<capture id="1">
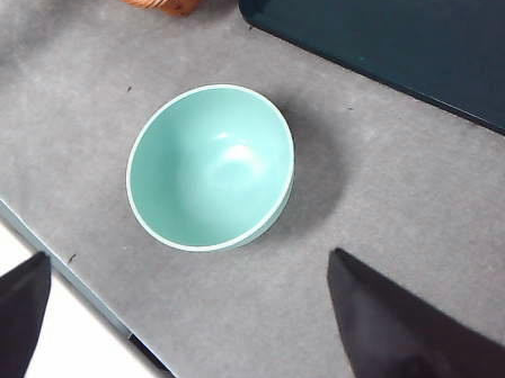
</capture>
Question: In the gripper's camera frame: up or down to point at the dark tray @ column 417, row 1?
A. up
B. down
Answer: A.

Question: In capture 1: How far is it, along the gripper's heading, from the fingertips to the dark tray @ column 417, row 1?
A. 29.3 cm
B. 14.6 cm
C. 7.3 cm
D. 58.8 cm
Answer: A.

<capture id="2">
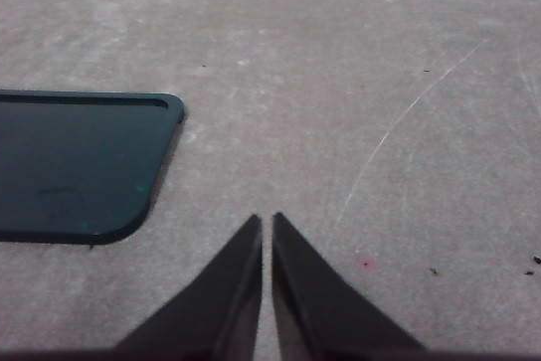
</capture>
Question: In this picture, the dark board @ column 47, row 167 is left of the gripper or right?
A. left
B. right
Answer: A.

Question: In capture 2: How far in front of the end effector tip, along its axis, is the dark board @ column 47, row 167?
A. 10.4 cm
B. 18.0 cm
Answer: B.

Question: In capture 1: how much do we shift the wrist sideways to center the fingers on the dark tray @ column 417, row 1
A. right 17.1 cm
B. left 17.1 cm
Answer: A.

